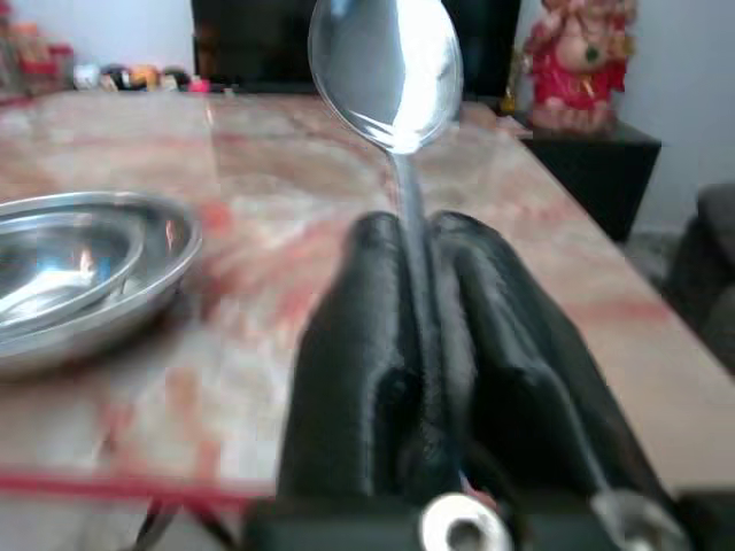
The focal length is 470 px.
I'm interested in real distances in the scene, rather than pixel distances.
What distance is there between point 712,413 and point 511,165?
393 mm

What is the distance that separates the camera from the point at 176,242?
26.9 centimetres

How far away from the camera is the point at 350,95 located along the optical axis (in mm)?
119

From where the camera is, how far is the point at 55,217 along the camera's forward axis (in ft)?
0.905

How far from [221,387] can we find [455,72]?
6.91 inches

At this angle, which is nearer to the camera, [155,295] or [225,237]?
[155,295]

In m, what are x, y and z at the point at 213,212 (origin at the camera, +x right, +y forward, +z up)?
(-0.133, 0.406, 0.053)

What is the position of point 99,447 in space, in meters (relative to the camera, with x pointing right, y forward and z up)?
(-0.111, 0.193, -0.073)

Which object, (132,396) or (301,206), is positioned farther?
(301,206)

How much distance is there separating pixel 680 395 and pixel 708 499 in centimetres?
20.5

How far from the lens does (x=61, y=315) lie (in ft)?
0.652

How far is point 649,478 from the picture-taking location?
0.066 meters

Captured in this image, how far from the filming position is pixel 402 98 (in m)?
0.117

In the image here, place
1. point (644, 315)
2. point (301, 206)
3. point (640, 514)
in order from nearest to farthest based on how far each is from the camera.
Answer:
point (640, 514) → point (644, 315) → point (301, 206)

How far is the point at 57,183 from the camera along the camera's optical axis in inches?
18.09

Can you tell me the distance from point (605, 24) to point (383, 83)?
155.8 centimetres

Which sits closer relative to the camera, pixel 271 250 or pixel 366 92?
pixel 366 92

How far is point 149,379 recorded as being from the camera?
22.5cm

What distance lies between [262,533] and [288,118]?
0.745m

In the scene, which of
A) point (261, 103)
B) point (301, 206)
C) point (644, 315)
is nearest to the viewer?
point (644, 315)

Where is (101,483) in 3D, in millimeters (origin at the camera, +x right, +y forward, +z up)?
(-103, 181, -83)

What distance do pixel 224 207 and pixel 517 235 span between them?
0.259m

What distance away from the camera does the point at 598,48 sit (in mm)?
1339
